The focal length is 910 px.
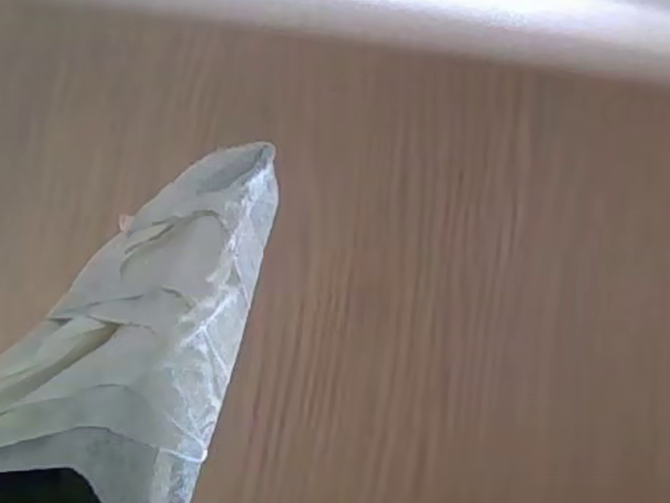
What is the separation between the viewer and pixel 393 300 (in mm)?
441

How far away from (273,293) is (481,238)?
10.3cm

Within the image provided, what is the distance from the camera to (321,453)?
17.62 inches

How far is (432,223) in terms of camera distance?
1.438ft

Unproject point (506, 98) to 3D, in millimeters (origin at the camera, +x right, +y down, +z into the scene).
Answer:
(84, -75, 435)

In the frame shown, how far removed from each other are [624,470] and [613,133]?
193 mm

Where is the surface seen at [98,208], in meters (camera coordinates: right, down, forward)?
(-0.094, -0.018, 0.401)

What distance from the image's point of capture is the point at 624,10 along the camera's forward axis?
37.0 centimetres

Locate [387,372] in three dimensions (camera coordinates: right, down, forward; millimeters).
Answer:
(27, 59, 448)

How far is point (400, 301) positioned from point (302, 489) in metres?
0.101

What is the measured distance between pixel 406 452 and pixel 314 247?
0.116m

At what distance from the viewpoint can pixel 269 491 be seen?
1.458 feet

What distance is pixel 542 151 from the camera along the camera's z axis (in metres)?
0.445

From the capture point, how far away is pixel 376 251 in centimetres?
43.5

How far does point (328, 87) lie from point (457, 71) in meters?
0.063

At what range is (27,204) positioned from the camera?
1.295 ft

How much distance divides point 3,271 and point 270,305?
0.107 meters

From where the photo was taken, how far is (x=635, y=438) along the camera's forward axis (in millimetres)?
494
